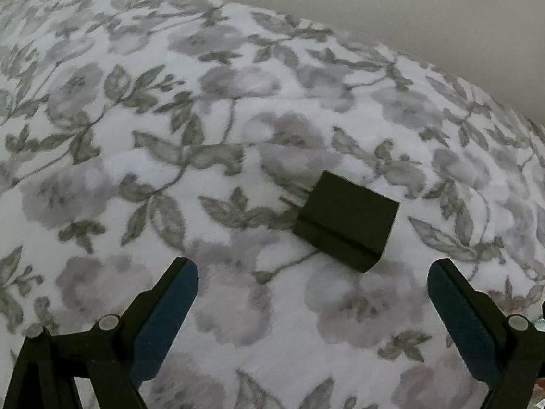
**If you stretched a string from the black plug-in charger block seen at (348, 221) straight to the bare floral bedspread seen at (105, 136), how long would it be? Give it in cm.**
18.4

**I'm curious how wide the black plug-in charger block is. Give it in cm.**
5.1

